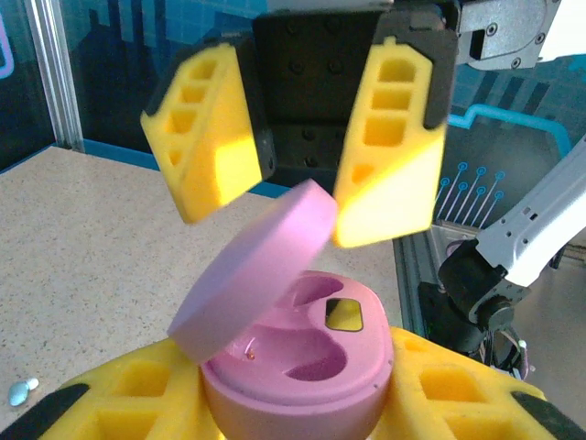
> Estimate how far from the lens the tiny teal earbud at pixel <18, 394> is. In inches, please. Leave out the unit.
13.1
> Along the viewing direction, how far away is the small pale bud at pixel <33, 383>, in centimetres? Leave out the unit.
34.6
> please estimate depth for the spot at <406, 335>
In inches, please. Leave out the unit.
3.1
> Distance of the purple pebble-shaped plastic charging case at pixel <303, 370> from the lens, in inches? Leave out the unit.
2.7
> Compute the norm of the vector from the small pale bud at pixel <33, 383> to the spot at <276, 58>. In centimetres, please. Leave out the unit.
39.2
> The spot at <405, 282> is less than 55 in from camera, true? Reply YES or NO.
YES
